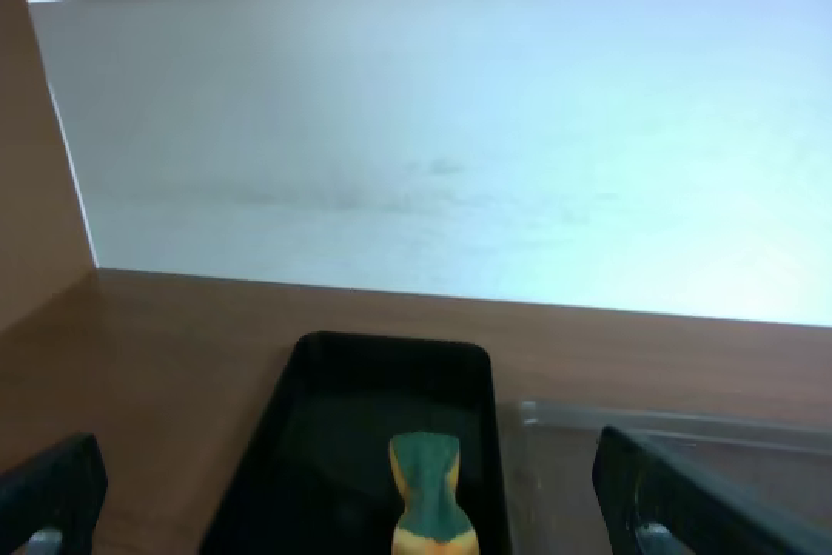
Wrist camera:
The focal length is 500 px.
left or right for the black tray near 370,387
Right
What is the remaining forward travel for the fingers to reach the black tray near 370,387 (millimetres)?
321 mm
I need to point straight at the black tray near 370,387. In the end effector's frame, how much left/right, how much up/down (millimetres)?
Right 16 mm, then down 238 mm
